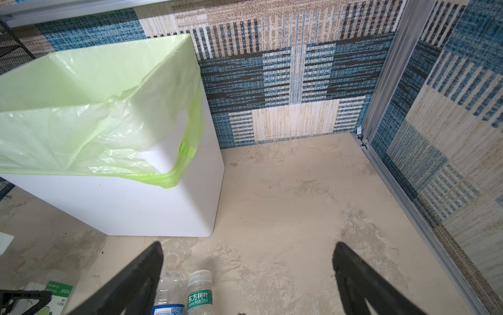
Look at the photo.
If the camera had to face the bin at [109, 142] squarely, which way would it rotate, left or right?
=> left
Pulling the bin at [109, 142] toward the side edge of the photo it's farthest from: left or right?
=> right
